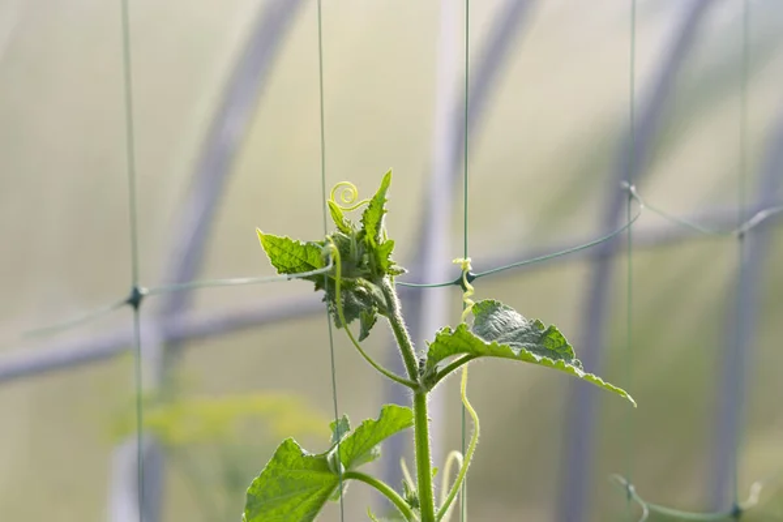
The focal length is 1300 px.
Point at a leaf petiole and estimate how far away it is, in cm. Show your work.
Position in the image: (450, 369)
Endpoints: (429, 385), (475, 355)
Span in the image = sqrt((475 - 429)^2 + (385 - 355)^2) = 55 px
Real span ≈ 2.2 cm
Distance = focal length * real span / span in the image = 1300 * 2.2 / 55 = 52.0 cm
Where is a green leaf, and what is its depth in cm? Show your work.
Position in the image: (512, 342)
Endpoints: (441, 329), (634, 402)
Span in the image = sqrt((634 - 441)^2 + (402 - 329)^2) = 206 px
Real span ≈ 8.2 cm
Distance = focal length * real span / span in the image = 1300 * 8.2 / 206 = 51.7 cm
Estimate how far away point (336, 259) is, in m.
0.51
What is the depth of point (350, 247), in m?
0.52
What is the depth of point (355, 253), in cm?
51.8
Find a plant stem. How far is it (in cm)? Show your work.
Position in the image: (401, 330)
Endpoints: (384, 278), (416, 381)
Span in the image = sqrt((416 - 384)^2 + (381 - 278)^2) = 108 px
Real span ≈ 4.3 cm
Distance = focal length * real span / span in the image = 1300 * 4.3 / 108 = 51.8 cm
